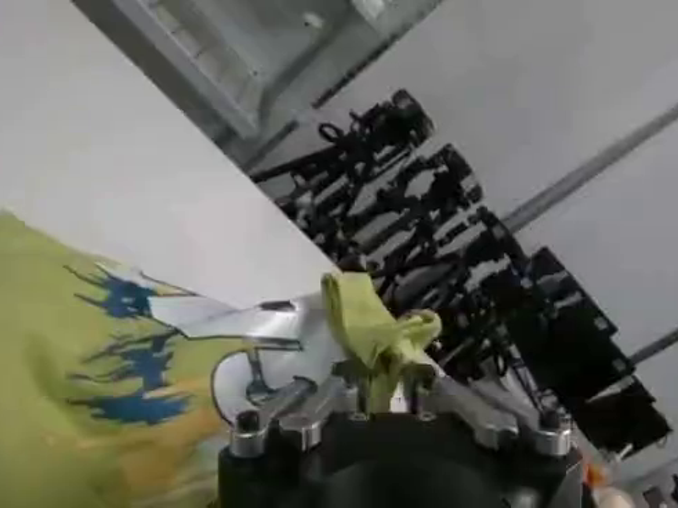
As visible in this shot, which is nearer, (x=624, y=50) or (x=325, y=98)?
(x=325, y=98)

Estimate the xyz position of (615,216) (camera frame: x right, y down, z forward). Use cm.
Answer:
(124.3, -17.1, 199.1)

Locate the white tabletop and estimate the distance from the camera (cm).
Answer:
[39, 126], 31.3 cm

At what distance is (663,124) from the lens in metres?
1.796

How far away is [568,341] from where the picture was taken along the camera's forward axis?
5.378ft

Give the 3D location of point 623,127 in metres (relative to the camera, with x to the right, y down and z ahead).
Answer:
(1.148, -0.510, 1.785)

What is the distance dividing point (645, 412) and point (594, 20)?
1.538m

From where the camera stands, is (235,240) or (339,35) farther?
(339,35)

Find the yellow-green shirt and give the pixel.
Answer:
[13,359]

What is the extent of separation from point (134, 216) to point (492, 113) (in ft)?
5.287

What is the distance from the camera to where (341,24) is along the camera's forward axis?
1.244 m

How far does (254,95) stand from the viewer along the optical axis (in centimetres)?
119.2

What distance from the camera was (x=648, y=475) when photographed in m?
2.904

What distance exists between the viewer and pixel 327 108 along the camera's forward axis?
1544 mm

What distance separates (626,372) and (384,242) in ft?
3.849

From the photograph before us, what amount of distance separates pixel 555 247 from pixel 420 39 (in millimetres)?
1129

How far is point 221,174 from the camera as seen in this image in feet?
1.733

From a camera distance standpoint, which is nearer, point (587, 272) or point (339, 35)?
point (339, 35)

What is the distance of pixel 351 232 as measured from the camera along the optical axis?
1.330 m
